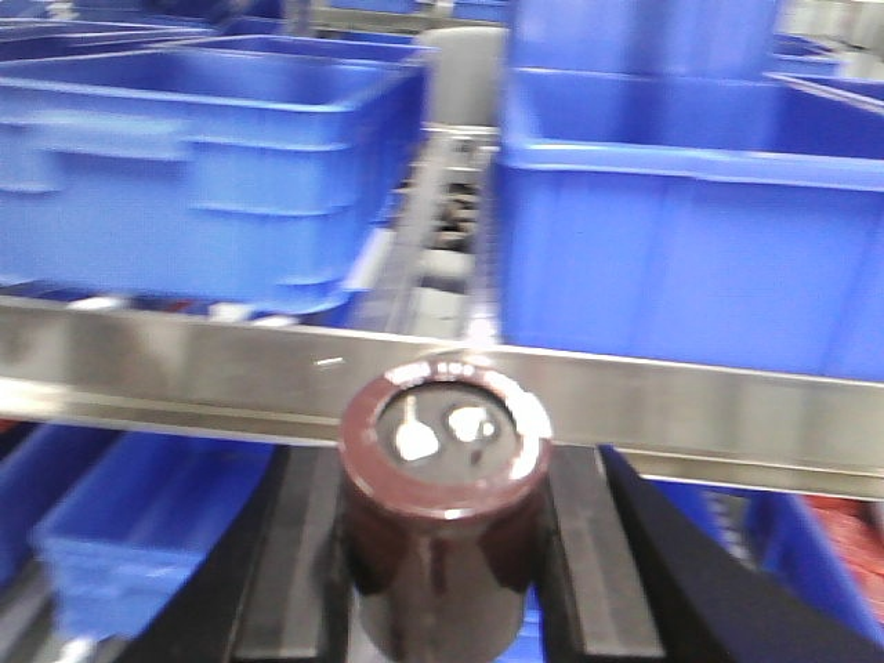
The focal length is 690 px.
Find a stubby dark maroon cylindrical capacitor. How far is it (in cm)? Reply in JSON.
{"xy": [444, 511], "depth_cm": 8.8}
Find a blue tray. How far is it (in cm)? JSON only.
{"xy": [685, 221], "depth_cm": 43.7}
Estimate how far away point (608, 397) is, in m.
0.47
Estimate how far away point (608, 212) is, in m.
0.44
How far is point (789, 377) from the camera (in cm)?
45.5
